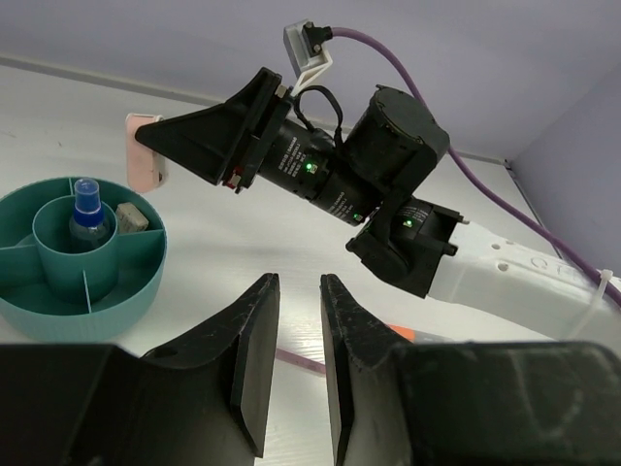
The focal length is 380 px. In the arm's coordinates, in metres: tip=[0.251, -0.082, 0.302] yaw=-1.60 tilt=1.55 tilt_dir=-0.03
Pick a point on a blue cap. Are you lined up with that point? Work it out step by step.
Blue cap: pixel (87, 209)
Going straight down, the gripper lands at: (196, 429)
Error right in the picture ≈ -0.126 m
Error up in the picture ≈ 0.121 m
Picture right, in the arm's axes = (cos(yaw), sin(yaw)) = (cos(-1.60), sin(-1.60)) = (-0.029, -1.000)
Picture up, in the arm's axes = (-sin(yaw), cos(yaw)) = (1.000, -0.029)
Move = error right × picture right + error up × picture up = -0.126 × (-0.029, -1.000) + 0.121 × (1.000, -0.029) = (0.125, 0.122) m
Target = tip + move = (0.251, -0.082) + (0.125, 0.122) = (0.376, 0.040) m
Length of the move = √(0.125² + 0.122²) = 0.175 m
Lined up (within 0.02 m)? 0.175 ≥ 0.02, so no
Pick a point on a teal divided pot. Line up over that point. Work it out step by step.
Teal divided pot: pixel (61, 295)
Going straight down, the gripper lands at: (196, 429)
Error right in the picture ≈ -0.147 m
Error up in the picture ≈ 0.095 m
Picture right, in the arm's axes = (cos(yaw), sin(yaw)) = (cos(-1.60), sin(-1.60)) = (-0.029, -1.000)
Picture up, in the arm's axes = (-sin(yaw), cos(yaw)) = (1.000, -0.029)
Move = error right × picture right + error up × picture up = -0.147 × (-0.029, -1.000) + 0.095 × (1.000, -0.029) = (0.099, 0.144) m
Target = tip + move = (0.251, -0.082) + (0.099, 0.144) = (0.350, 0.062) m
Length of the move = √(0.099² + 0.144²) = 0.175 m
Lined up before moving (within 0.02 m)? 0.175 ≥ 0.02, so no
